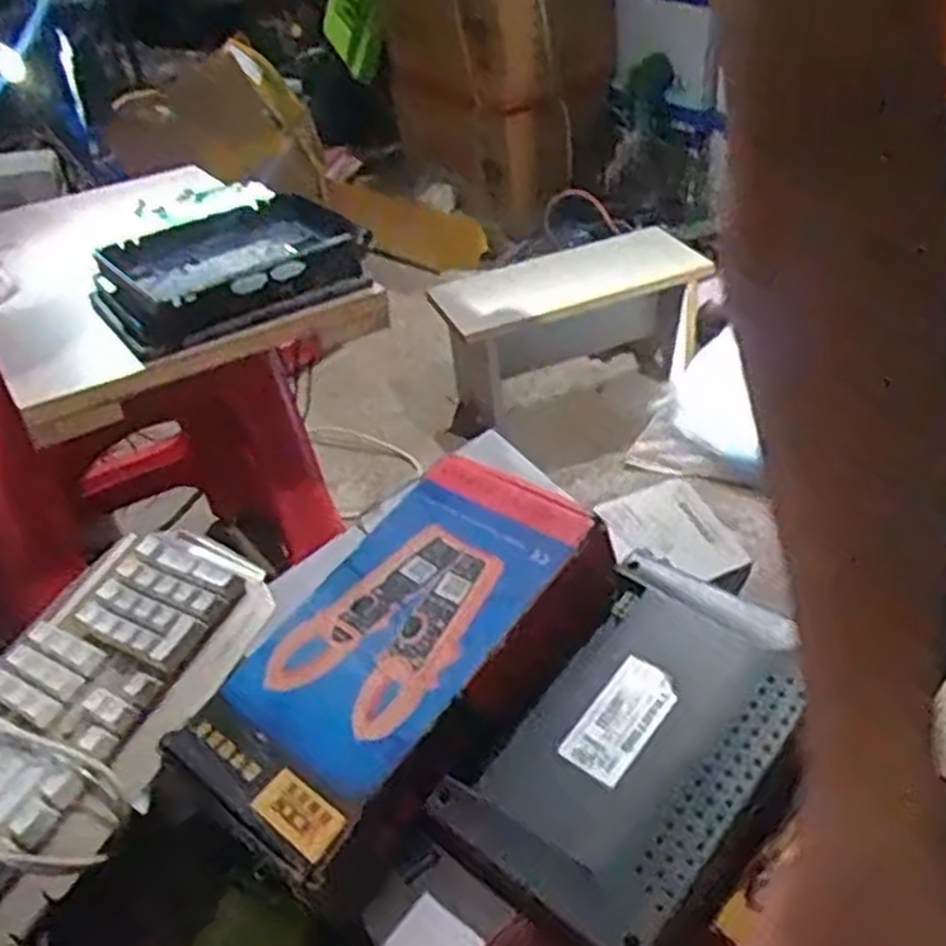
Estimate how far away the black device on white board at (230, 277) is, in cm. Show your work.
Opposite edges: (98, 316), (361, 229)
Real span ≈ 23.5 cm
Span in pixels = sqrt((361 - 98)^2 + (316 - 229)^2) = 277 px
Focal length ≈ 920 px
Depth = focal length * real span / span in pixels = 920 * 23.5 / 277 = 78.1 cm
